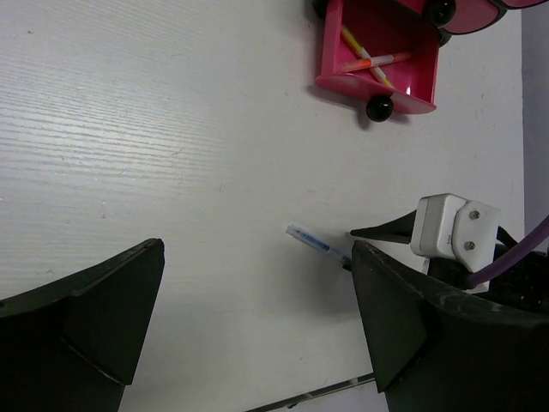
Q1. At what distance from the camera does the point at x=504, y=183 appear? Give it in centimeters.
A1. About 60.4 centimeters.

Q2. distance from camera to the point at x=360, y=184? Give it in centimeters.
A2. Its depth is about 39.5 centimeters.

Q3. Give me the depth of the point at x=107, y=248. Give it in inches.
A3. Estimated at 9.7 inches.

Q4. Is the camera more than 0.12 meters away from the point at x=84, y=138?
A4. Yep

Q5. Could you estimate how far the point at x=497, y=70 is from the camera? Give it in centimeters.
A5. It's 60.2 centimeters away.

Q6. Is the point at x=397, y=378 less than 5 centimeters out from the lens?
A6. Nope

